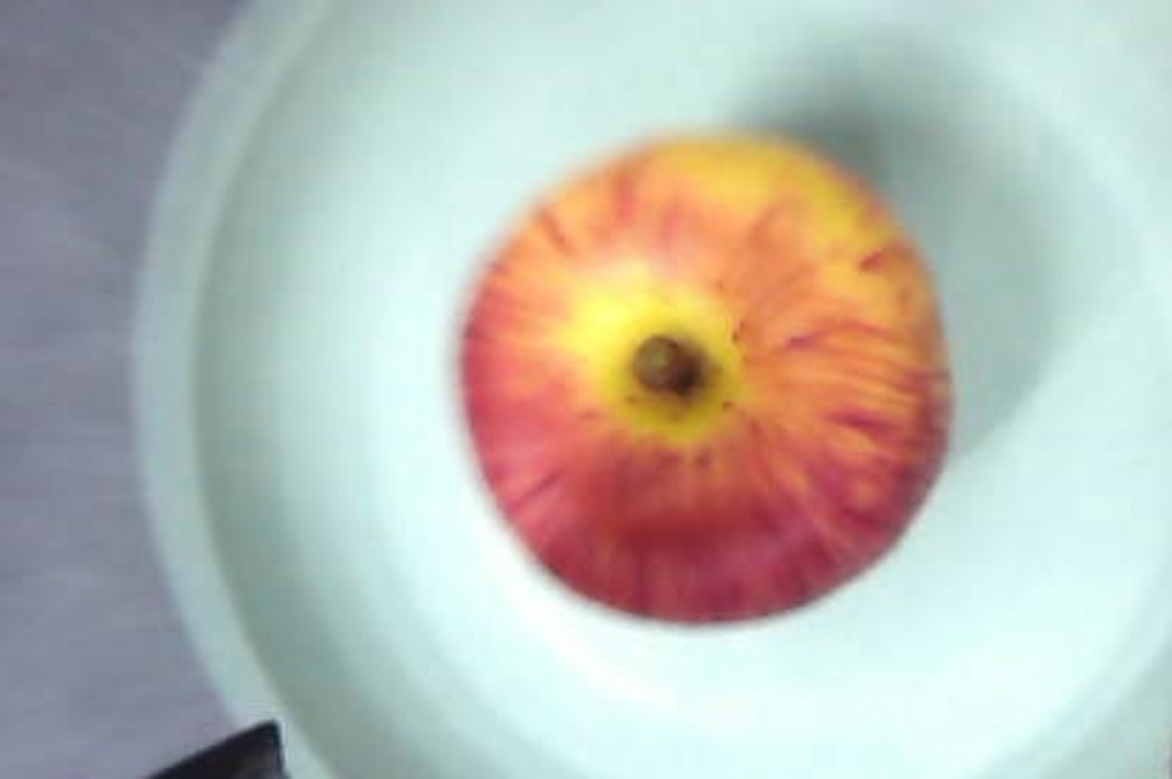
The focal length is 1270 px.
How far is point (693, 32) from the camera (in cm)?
22.4
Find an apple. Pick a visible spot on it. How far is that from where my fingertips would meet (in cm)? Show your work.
Where the fingertips would meet: at (744, 761), depth ~ 13.4 cm
Apple: at (707, 365), depth ~ 16.9 cm
Ahead = object depth - fingertip depth = 16.9 - 13.4 = 3.5 cm
Right of the fingertips ~ -0.5 cm
Down from the fingertips ~ -4.6 cm
Straight-line distance = sqrt(ahead**2 + right**2 + down**2) = sqrt(3.5**2 + (-0.5)**2 + (-4.6)**2) = 5.8 cm
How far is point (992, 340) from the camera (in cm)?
22.6
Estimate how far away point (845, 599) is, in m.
0.24
